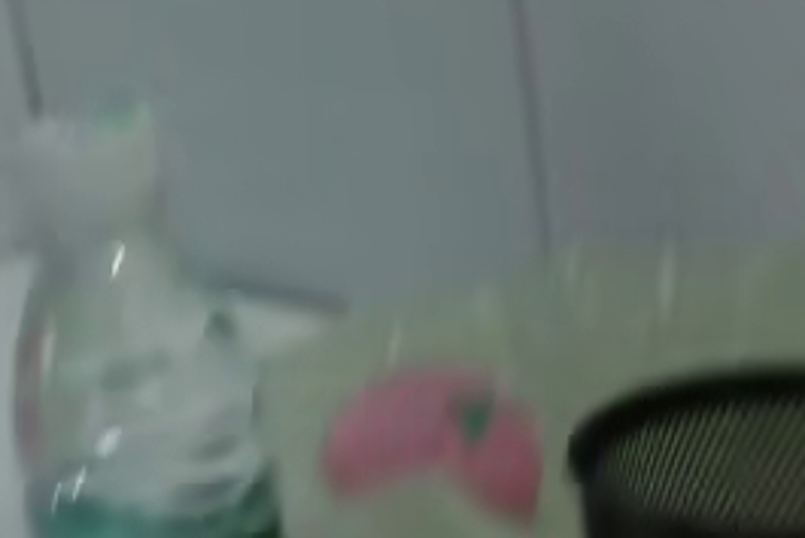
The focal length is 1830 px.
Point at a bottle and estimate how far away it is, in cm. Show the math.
Pixel: (150, 490)
Opposite edges: (31, 520), (271, 482)
Size in the image = sqrt((271 - 31)**2 + (520 - 482)**2) = 243 px
Actual size ~ 5.6 cm
Distance from the camera = focal length * actual size / size in the image = 1830 * 5.6 / 243 = 42.2 cm
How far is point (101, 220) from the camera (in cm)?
40.7
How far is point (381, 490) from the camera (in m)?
0.501
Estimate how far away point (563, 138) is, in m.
0.688
